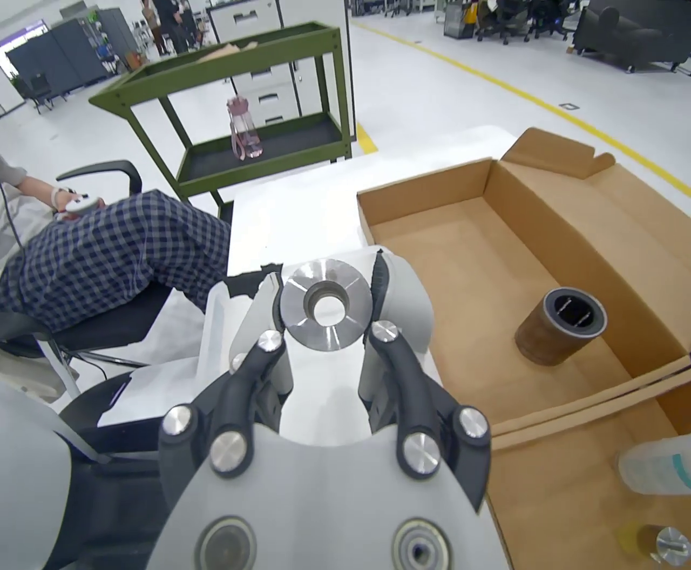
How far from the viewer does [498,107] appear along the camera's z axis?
6.203 feet

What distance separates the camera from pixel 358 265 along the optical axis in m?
0.277

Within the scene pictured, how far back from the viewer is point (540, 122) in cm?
167.0

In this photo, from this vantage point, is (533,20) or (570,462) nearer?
(570,462)

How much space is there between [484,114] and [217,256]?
2.184 meters

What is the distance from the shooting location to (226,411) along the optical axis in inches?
2.60

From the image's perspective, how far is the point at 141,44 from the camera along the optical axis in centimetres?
439.6

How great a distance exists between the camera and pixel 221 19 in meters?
1.323

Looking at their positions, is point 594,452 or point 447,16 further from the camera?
point 447,16

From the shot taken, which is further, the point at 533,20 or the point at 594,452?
the point at 533,20

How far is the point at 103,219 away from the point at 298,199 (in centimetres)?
36.3

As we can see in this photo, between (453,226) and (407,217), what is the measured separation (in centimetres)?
7.2

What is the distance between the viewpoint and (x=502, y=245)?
351 mm

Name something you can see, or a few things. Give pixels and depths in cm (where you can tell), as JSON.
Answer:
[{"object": "dark brown cylinder", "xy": [560, 326], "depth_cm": 20.8}, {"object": "green shelf cart", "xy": [237, 107], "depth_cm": 96.7}, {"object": "silver metal ring", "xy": [326, 311]}]

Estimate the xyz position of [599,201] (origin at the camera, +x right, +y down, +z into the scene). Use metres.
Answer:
(0.402, -0.111, 0.359)

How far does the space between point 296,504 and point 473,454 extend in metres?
0.045

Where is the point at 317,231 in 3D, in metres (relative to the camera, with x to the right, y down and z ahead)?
(-0.032, -0.073, 0.446)

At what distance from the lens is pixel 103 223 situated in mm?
465
